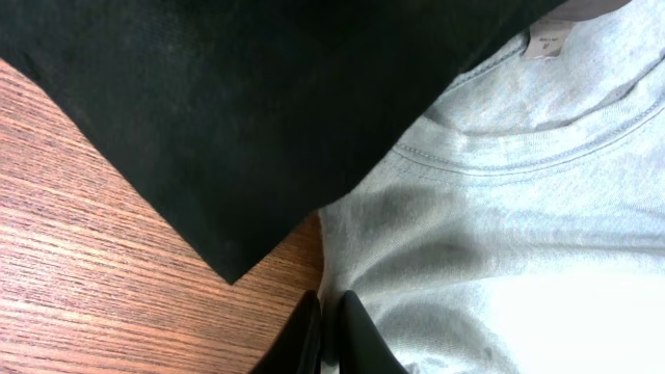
how far is pixel <52, 131> from pixel <80, 221> in real life
Measure in cm.
2.7 cm
How far off is pixel <140, 355> from whoever took this picture? Measure in cm.
11.3 cm
Which is closest to the camera between pixel <52, 131> and pixel <163, 358>?
Pixel <52, 131>
Please report the distance between the lens and pixel <80, 221>. Measure in cm.
10.0 cm
For this image, is pixel <496, 110> less than 6 cm away from the camera? (Y/N)
N
